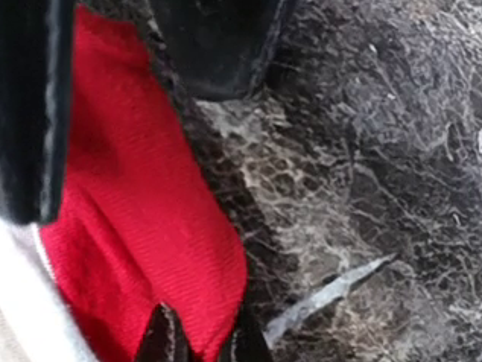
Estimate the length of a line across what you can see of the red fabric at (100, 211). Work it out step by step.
Real span ≈ 3.0 cm
Edge pixels: (43, 240), (196, 165)
Span in the image = sqrt((196 - 43)^2 + (240 - 165)^2) = 170 px
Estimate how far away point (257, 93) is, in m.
0.11
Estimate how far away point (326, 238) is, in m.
0.10
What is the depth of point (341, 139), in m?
0.11
